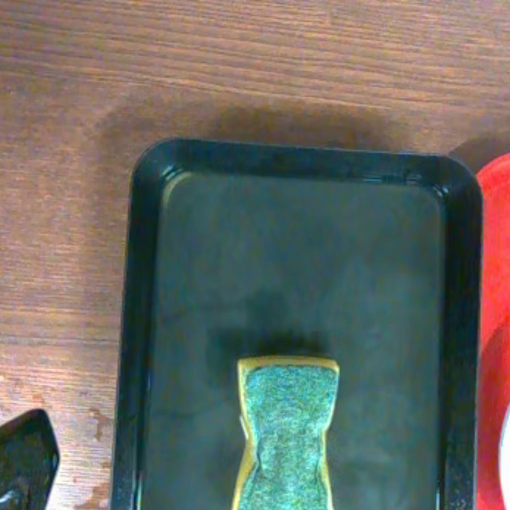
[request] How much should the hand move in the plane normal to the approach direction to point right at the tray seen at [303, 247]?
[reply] To line the gripper up with the tray seen at [303, 247] in its own frame, it should move 6 mm right and 46 mm down.
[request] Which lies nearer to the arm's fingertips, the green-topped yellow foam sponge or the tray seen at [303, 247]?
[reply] When the green-topped yellow foam sponge and the tray seen at [303, 247] are compared by distance to the fingertips, the closer is the green-topped yellow foam sponge.
